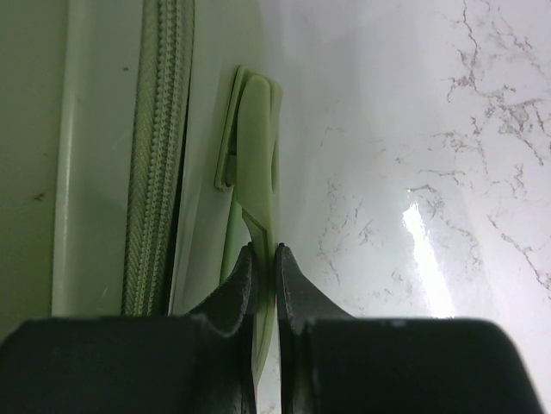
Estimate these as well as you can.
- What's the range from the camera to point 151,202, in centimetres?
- The z-distance from the camera to point 151,202 is 11.3 cm.
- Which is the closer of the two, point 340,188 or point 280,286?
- Weighing point 340,188 against point 280,286 for camera distance, the nearer is point 280,286.
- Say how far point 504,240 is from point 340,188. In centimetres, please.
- From point 504,240 to point 340,188 it is 8.9 cm.
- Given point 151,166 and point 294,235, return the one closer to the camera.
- When point 151,166 and point 294,235 are compared by distance to the camera, the closer is point 151,166.
